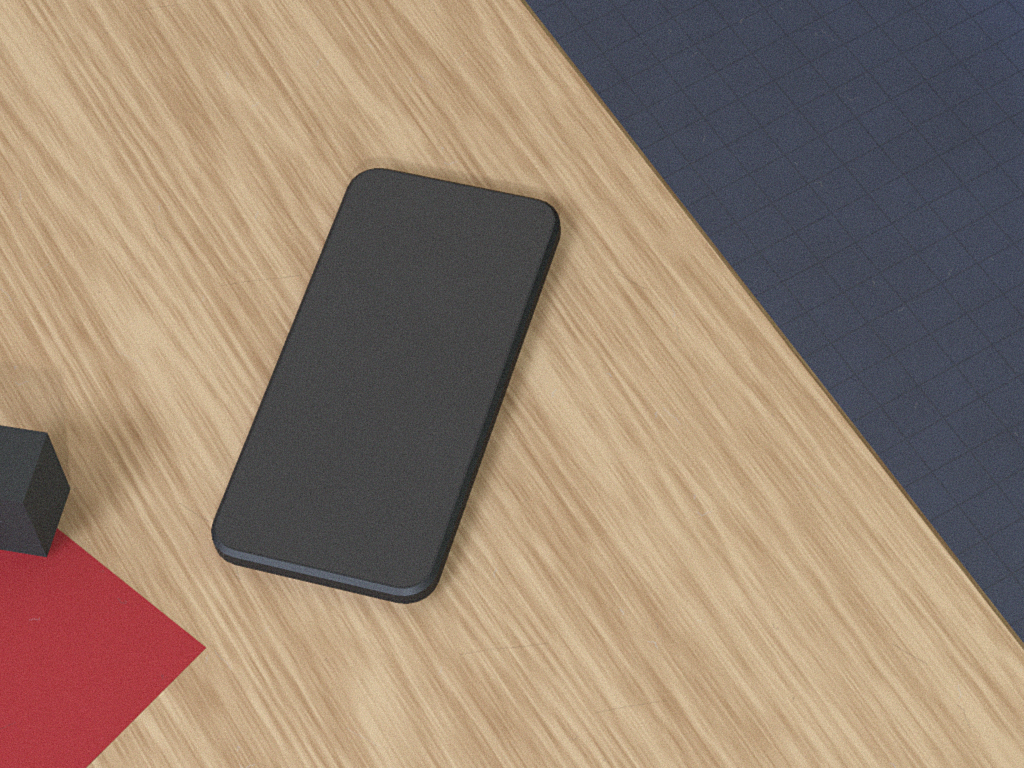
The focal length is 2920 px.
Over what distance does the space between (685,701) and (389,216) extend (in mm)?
187

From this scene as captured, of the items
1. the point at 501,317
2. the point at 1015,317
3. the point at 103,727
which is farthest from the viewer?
the point at 1015,317

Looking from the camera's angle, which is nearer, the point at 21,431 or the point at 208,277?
the point at 21,431

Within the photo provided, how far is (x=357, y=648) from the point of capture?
0.837 m

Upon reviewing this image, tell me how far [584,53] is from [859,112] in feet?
0.623

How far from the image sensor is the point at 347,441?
0.864m

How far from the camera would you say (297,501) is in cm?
85.5

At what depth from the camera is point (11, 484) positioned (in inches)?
32.93

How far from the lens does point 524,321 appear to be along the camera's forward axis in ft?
2.898

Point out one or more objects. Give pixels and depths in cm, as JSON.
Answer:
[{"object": "phone", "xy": [388, 386], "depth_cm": 87.3}]

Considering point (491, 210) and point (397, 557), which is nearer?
point (397, 557)

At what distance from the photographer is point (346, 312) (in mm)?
889

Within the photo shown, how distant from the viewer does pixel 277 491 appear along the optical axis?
0.857 metres

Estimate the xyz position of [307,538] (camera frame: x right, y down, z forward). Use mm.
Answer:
(-59, 45, 848)

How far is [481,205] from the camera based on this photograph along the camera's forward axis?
2.973 ft

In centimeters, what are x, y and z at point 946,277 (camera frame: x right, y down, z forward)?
(27.4, -6.7, 184.0)

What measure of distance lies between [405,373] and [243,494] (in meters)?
0.062

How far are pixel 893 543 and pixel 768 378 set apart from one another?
2.63 inches
